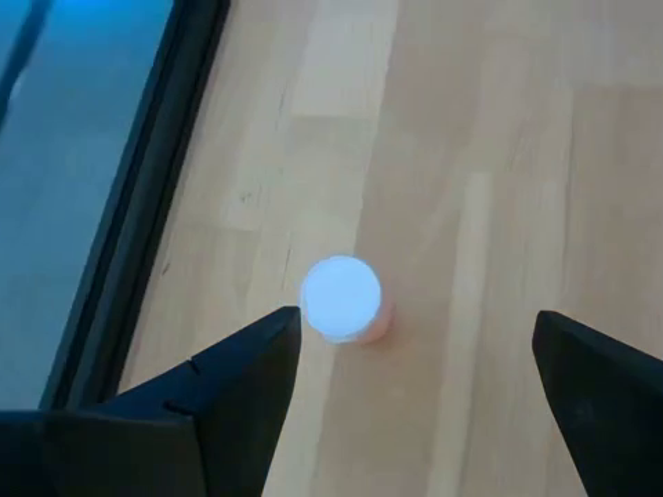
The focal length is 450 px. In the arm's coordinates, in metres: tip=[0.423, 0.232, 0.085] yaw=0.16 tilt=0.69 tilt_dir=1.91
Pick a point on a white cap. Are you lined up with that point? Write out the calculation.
White cap: at (343, 300)
Going straight down, the gripper lands at: (433, 361)
Offset right in the picture ≈ -0.025 m
Offset up in the picture ≈ 0.014 m
Picture right, in the arm's axes = (cos(yaw), sin(yaw)) = (cos(0.16), sin(0.16)) = (0.987, 0.159)
Picture up, in the arm's axes = (-sin(yaw), cos(yaw)) = (-0.159, 0.987)
Move = offset right × picture right + offset up × picture up = -0.025 × (0.987, 0.159) + 0.014 × (-0.159, 0.987) = (-0.027, 0.010) m
New position = tip + move = (0.423, 0.232) + (-0.027, 0.010) = (0.396, 0.242) m
Length of the move = √((-0.027)² + 0.010²) = 0.029 m
Lined up (within 0.02 m)? 0.029 ≥ 0.02, so no
